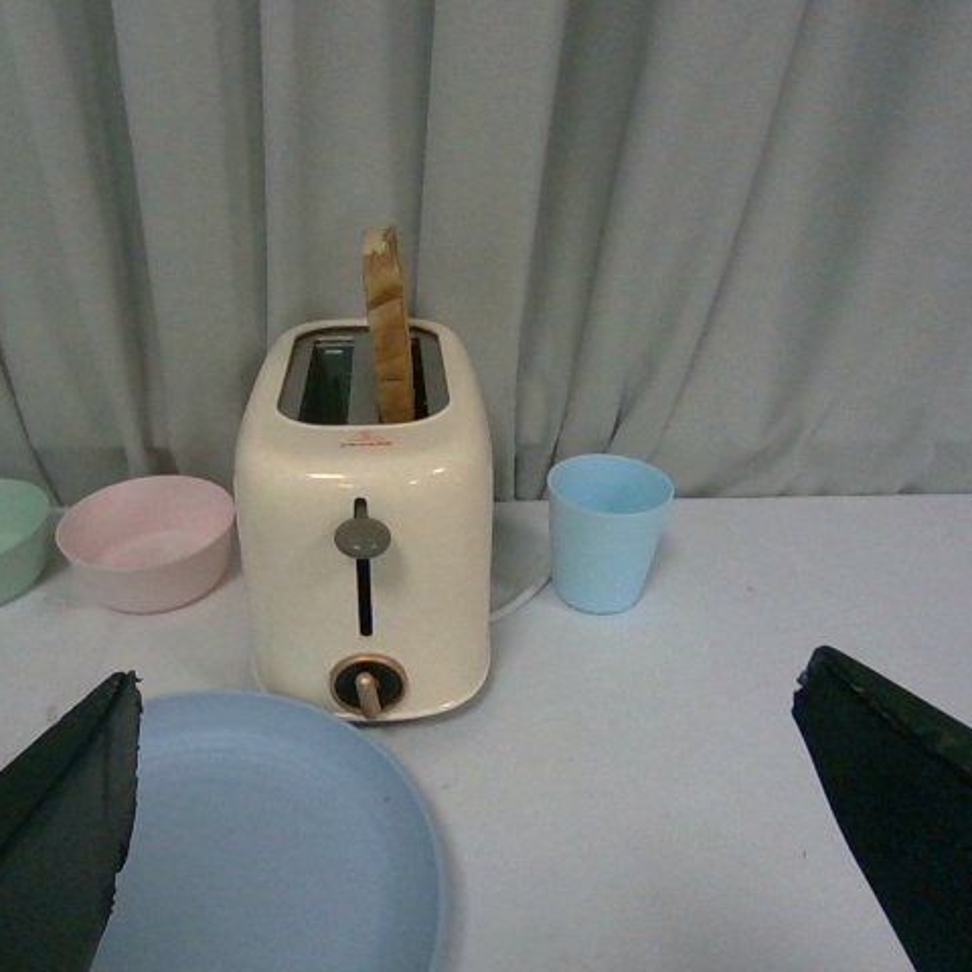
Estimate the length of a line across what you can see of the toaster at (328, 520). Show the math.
True size ≈ 12.2 cm
Edges: (237, 520), (491, 520)
Size in the image = 491 − 237 = 254 px
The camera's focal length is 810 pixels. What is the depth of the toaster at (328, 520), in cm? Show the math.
Depth = focal length × true size / size in the image = 810 × 12.2 / 254 = 38.9 cm
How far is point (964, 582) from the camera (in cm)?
53.5
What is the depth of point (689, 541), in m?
0.58
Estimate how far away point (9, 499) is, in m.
0.58
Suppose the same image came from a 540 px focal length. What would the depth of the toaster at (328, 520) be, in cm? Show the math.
Depth = focal length × true size / size in the image = 540 × 12.2 / 254 = 25.9 cm
